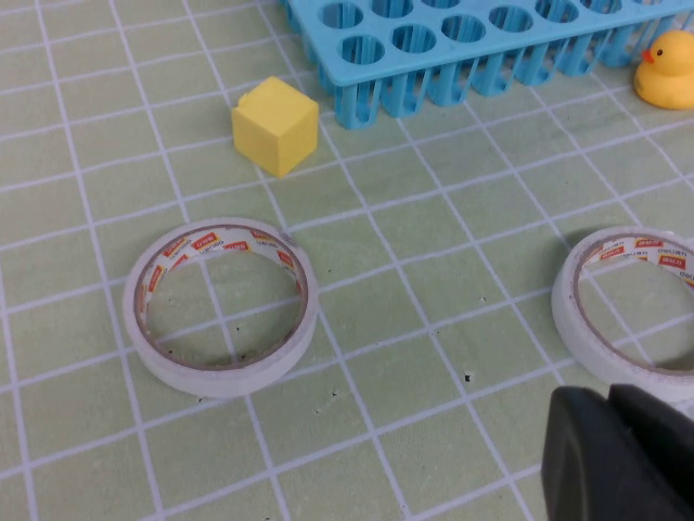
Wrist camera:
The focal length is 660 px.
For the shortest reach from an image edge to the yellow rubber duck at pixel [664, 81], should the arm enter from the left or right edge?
Right

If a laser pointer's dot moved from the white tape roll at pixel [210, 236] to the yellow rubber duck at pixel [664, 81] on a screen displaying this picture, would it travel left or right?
Right

